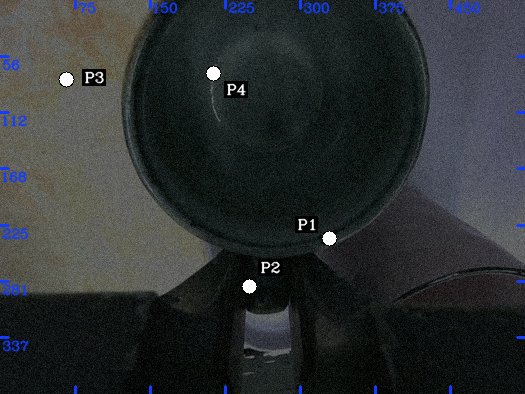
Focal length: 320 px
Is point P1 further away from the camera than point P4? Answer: no
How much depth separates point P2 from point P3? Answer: 7.2 centimeters
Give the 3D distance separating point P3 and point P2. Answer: 14.4 centimeters
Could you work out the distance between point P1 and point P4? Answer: 6.7 centimeters
